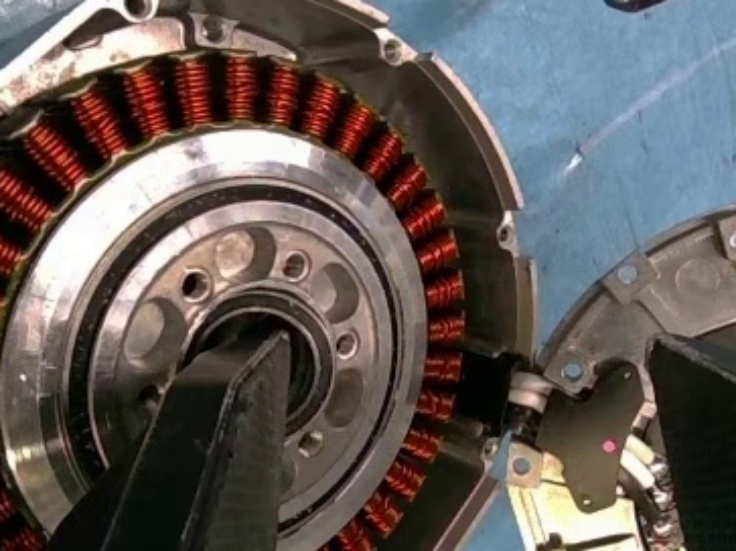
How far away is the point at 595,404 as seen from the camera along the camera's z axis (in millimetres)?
119

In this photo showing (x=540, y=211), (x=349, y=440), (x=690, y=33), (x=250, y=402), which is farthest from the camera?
(x=690, y=33)

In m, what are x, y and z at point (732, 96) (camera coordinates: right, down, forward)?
(0.098, -0.048, 0.214)

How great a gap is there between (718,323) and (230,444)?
0.075 metres

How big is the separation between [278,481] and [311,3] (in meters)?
0.060

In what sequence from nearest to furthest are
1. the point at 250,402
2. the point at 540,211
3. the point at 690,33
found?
the point at 250,402, the point at 540,211, the point at 690,33

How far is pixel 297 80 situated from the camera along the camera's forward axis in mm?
102

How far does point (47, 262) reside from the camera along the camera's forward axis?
0.293 feet

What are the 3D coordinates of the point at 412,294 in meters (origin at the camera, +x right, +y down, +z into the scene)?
(0.007, 0.003, 0.116)

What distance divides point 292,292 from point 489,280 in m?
0.034

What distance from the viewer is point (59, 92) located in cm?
9.1

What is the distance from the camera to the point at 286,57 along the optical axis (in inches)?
4.04

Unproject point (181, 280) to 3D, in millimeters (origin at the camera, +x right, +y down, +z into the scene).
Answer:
(-22, 1, 96)

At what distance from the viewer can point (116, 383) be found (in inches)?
3.72

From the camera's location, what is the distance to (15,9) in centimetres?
10.1

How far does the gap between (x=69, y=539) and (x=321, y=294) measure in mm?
49

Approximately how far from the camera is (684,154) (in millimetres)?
203

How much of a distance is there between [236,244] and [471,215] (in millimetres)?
39

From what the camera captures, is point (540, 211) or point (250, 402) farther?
point (540, 211)

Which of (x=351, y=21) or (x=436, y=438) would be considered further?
(x=436, y=438)

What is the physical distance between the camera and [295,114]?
0.337 feet

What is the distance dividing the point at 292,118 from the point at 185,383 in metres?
0.036

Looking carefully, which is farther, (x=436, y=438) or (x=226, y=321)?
(x=436, y=438)
